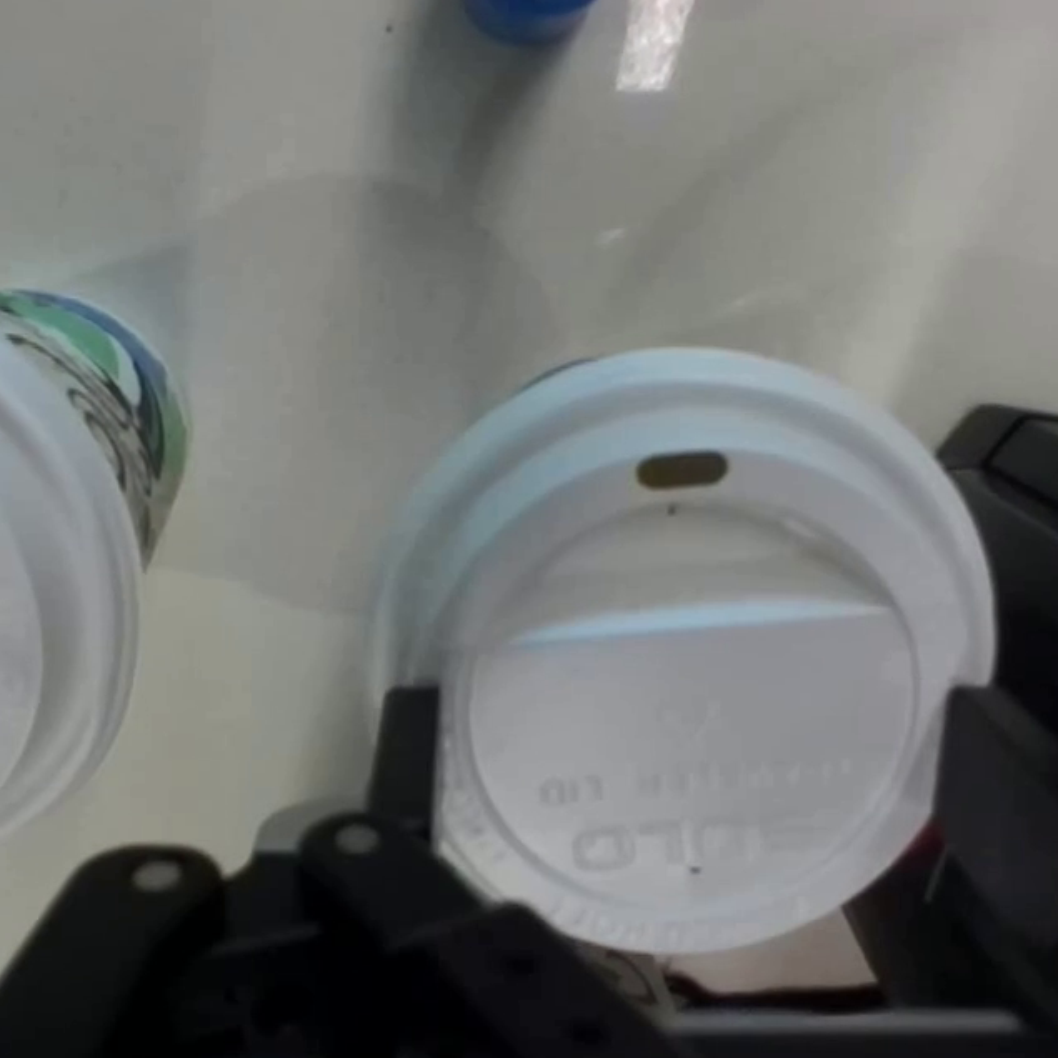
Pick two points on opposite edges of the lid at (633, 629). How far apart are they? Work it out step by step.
Actual span ≈ 8.0 cm
Edge pixels: (396, 529), (936, 758)
Span in the image = √((936 − 396)² + (758 − 529)²) = 587 px
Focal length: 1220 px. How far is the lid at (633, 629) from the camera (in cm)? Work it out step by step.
Distance from the camera = focal length × actual span ÷ span in the image = 1220 × 8.0 ÷ 587 = 16.6 cm
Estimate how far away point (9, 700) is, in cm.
16.2
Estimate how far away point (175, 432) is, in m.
0.259
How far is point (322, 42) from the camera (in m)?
0.249
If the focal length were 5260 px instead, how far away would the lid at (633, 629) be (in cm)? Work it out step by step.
Distance from the camera = focal length × actual span ÷ span in the image = 5260 × 8.0 ÷ 587 = 71.7 cm
